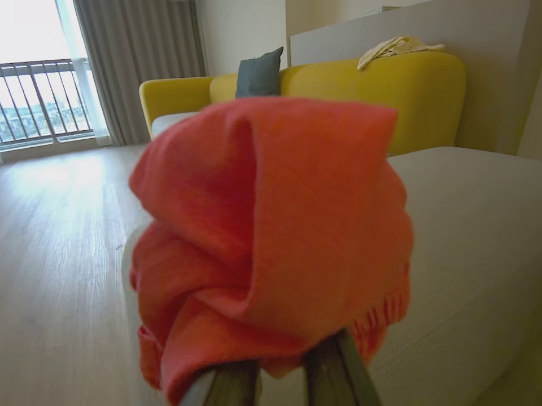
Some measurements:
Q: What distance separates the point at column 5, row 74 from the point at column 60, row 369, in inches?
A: Approx. 130.4 inches
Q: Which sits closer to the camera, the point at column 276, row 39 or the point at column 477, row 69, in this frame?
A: The point at column 477, row 69
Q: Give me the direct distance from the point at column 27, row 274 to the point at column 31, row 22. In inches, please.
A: Approx. 115.3 inches
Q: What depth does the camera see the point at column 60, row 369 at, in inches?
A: Approx. 26.7 inches
